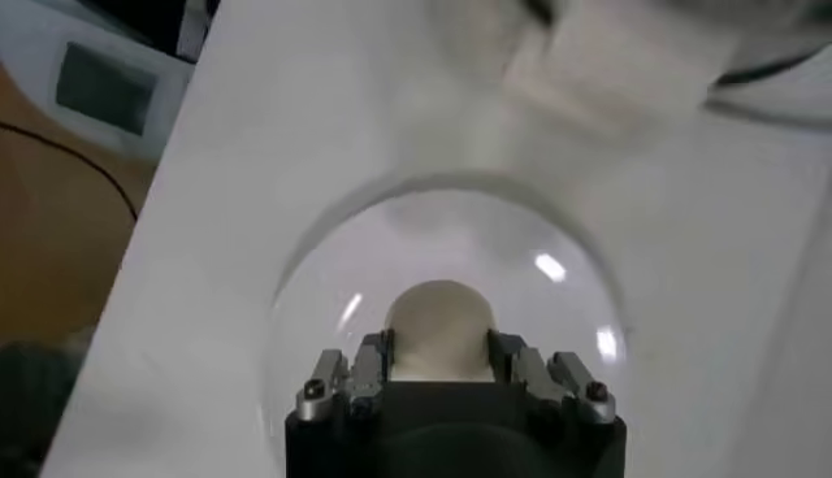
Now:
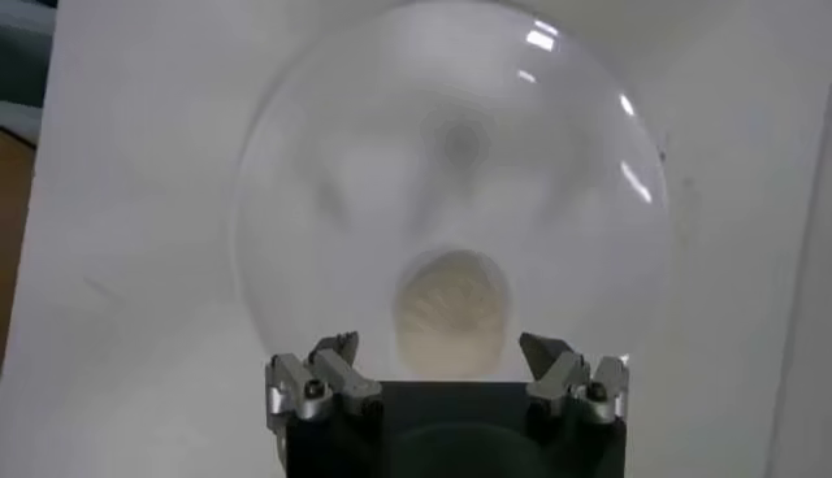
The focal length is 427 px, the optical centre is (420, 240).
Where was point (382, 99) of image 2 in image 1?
[404, 250]
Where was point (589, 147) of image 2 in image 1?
[570, 313]
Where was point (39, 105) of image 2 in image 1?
[116, 124]
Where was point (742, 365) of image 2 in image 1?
out of view
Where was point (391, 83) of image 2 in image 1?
[414, 239]
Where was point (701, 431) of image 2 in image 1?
out of view
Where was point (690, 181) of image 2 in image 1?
[654, 353]
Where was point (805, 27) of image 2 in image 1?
[776, 239]
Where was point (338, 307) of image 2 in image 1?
hidden
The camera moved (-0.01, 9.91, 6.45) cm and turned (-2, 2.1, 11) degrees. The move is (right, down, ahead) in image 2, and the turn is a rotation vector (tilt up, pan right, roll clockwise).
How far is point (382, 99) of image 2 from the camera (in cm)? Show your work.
In image 1: (404, 250)
Lens distortion: small
With the camera's turn undone = (404, 250) rotated by (2, -2.1, -11) degrees = (389, 240)
Shift in y = 240 - 99 = 141 px
Pixels from centre = 240 - 240 = 0 px
Depth = (focal length × move down - pixels from centre × move ahead) / shift = (427 × 9.91 - 0 × 6.45) / 141 = (4231.57 - 0) / 141 = 4231.57 / 141 = 30.0 cm
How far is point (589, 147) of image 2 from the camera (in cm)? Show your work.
In image 1: (570, 313)
Lens distortion: small
With the camera's turn undone = (570, 313) rotated by (2, -2.1, -11) degrees = (562, 269)
Shift in y = 269 - 147 = 122 px
Pixels from centre = 269 - 240 = 29 px
Depth = (focal length × move down - pixels from centre × move ahead) / shift = (427 × 9.91 - 29 × 6.45) / 122 = (4231.57 - 187.05) / 122 = 4044.52 / 122 = 33.2 cm
